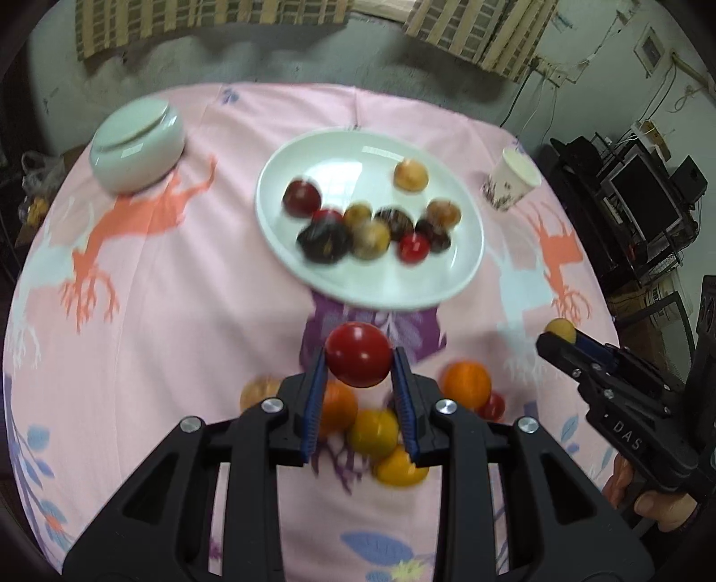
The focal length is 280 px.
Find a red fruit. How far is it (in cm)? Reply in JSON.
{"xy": [356, 360], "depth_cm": 10.9}
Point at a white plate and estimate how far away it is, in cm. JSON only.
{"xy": [371, 286], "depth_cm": 25.6}
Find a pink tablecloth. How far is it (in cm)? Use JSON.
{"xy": [178, 313], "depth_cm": 20.3}
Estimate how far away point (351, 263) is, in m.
0.263
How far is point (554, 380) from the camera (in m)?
0.263
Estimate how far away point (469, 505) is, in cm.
3.9
